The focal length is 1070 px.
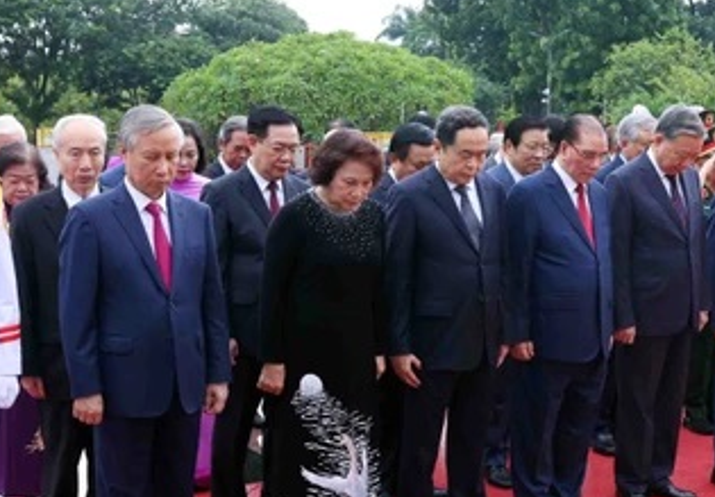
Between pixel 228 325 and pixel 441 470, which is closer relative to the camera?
pixel 228 325

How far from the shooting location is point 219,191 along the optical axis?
14.5ft

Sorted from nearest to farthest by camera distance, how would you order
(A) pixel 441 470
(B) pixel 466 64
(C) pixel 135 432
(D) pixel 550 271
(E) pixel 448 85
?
(C) pixel 135 432 → (D) pixel 550 271 → (A) pixel 441 470 → (E) pixel 448 85 → (B) pixel 466 64

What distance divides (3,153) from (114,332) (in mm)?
1425

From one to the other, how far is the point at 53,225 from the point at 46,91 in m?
26.6

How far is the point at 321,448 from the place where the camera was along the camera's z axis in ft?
12.3

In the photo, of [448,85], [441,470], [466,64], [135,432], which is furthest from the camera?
[466,64]

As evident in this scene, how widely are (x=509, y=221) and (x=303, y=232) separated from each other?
40.7 inches

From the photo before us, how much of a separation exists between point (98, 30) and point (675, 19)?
51.2ft

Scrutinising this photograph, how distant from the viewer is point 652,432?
4.72 metres

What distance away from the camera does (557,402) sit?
14.3 feet

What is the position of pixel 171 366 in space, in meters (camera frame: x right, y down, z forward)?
(-0.59, 0.37, 3.46)

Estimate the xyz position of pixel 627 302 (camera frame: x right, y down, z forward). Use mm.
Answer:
(1147, 231, 4478)

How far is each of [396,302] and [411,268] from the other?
15 cm

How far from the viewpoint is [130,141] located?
3.45m

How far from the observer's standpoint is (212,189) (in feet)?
14.6

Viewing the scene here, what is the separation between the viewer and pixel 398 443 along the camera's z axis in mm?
4701

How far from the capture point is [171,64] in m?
28.4

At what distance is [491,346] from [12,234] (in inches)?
73.2

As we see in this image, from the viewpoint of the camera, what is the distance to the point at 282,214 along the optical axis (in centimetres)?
369

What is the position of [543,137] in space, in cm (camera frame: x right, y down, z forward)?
(78, -46, 442)

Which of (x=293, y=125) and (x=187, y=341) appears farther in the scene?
(x=293, y=125)

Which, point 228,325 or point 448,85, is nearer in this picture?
point 228,325
